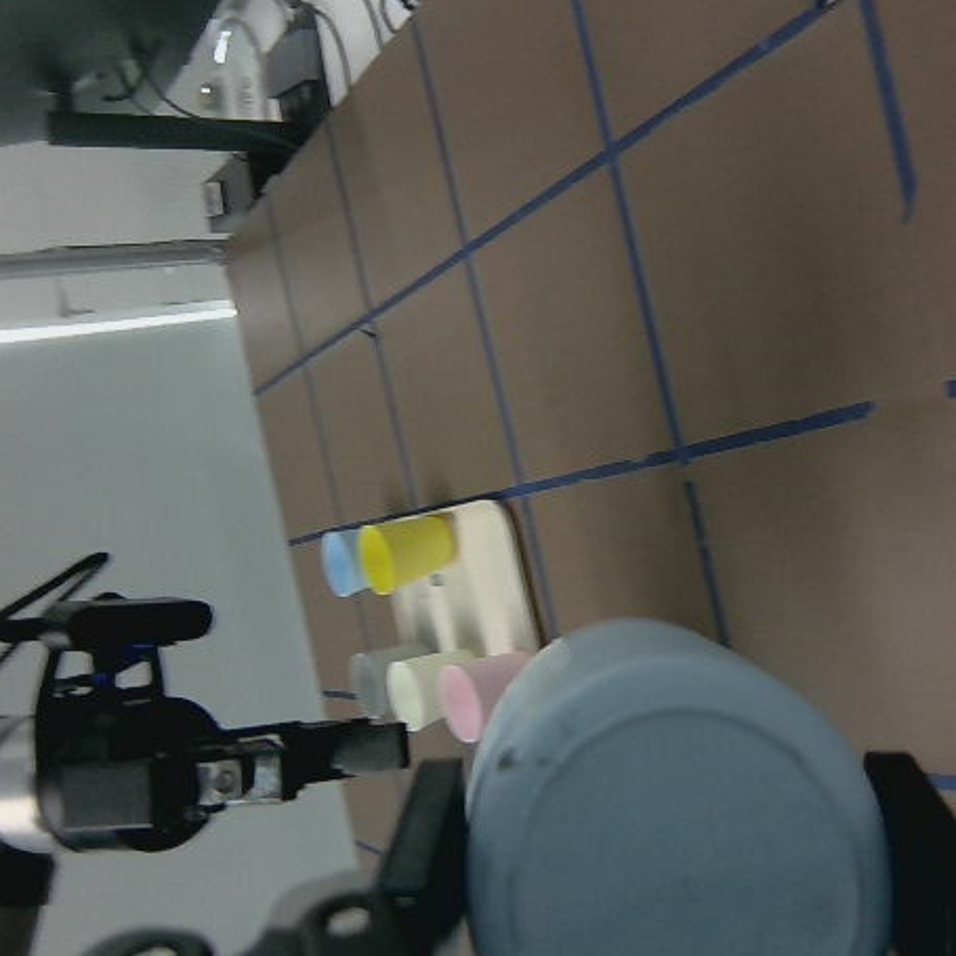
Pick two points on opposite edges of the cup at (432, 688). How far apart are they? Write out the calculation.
Real size ≈ 6.4 cm
Edges: (425, 656), (438, 716)
Size in pixels = √((438 − 425)² + (716 − 656)²) = 61 px
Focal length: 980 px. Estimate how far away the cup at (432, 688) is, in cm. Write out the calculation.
Distance from the camera = focal length × real size / size in pixels = 980 × 6.4 / 61 = 102.8 cm
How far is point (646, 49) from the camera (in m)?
0.70
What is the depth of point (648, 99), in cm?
70.8
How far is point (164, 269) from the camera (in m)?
1.50
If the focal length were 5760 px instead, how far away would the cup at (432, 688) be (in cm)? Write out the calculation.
Distance from the camera = focal length × real size / size in pixels = 5760 × 6.4 / 61 = 604.3 cm
